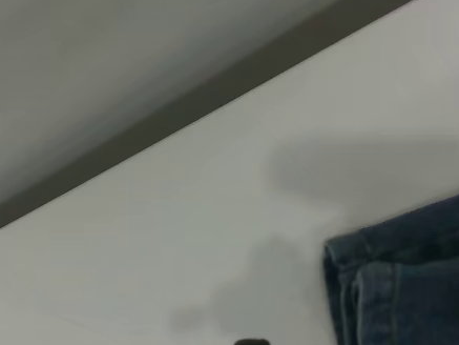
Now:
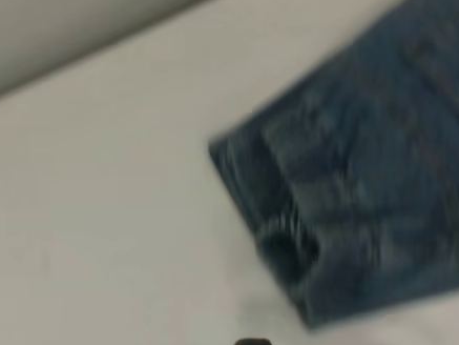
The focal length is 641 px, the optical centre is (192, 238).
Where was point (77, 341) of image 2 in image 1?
out of view
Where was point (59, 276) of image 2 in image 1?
out of view
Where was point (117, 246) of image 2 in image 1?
out of view
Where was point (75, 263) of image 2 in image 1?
out of view
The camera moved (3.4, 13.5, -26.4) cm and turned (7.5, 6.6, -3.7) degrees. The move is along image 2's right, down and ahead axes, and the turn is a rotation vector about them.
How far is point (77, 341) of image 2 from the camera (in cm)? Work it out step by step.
Same point in image 1: out of view, so can't triangulate
Depth by eye ≈ 47.0 cm
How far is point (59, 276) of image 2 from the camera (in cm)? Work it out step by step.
Same point in image 1: out of view, so can't triangulate
Depth by eye ≈ 48.6 cm
